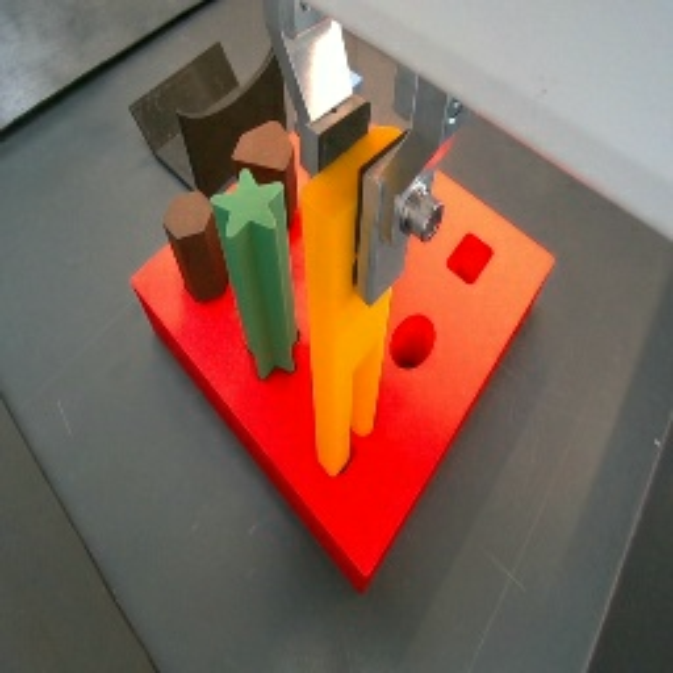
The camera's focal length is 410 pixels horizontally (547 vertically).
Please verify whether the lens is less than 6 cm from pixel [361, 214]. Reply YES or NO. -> NO.
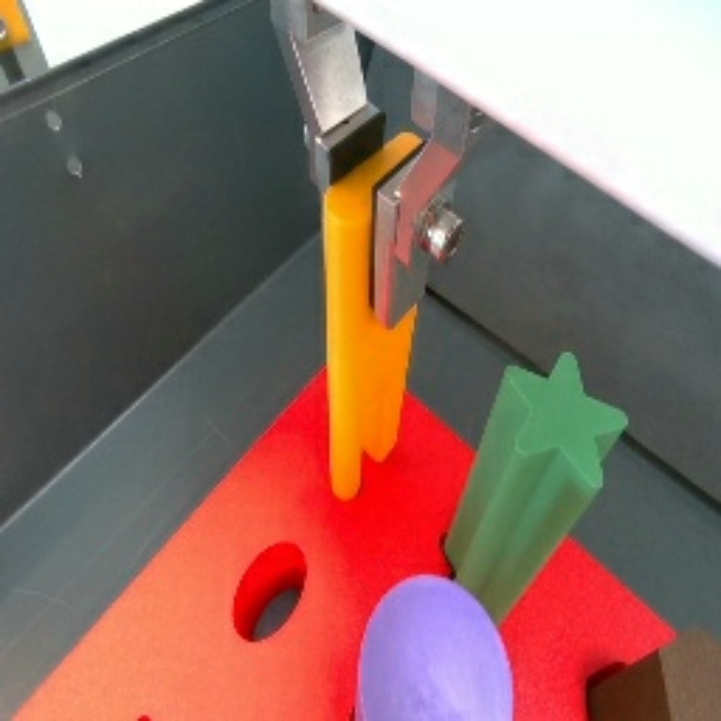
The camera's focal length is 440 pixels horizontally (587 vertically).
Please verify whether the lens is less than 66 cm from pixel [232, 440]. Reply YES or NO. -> YES.
